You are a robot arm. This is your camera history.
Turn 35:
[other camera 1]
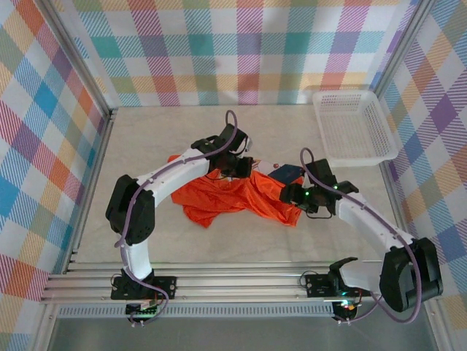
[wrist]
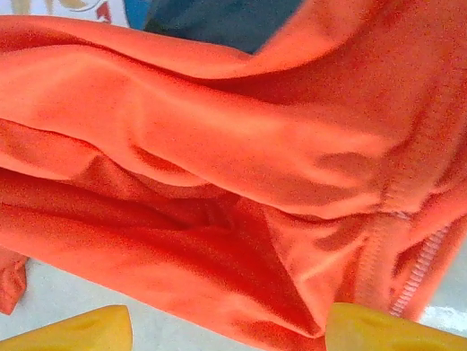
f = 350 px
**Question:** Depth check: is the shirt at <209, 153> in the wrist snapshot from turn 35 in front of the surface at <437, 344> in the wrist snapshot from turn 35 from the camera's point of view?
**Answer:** no

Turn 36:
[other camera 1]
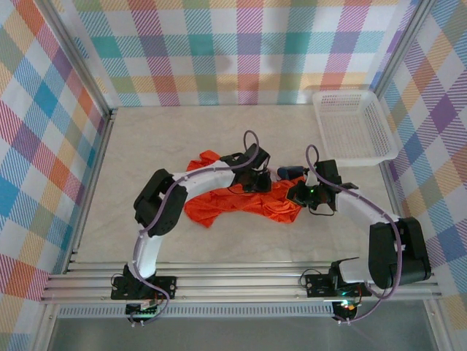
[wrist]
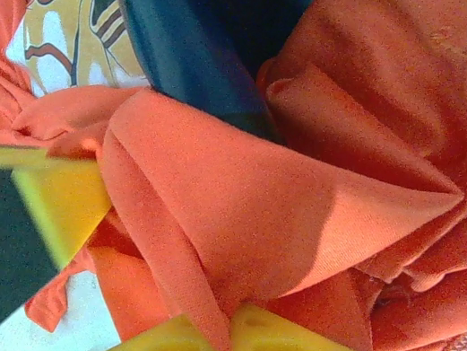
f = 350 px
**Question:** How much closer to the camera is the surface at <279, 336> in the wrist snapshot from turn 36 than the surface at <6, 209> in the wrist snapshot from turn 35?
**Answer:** 0.077 m

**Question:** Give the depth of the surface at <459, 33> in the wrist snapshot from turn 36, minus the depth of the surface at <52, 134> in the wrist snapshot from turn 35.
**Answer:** -0.046 m

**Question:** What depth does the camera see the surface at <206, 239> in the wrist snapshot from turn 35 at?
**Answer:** 0.164 m

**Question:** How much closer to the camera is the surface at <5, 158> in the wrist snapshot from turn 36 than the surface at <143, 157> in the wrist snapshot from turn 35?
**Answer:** 0.029 m

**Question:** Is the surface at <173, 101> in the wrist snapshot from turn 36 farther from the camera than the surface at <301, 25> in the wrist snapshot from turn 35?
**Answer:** no

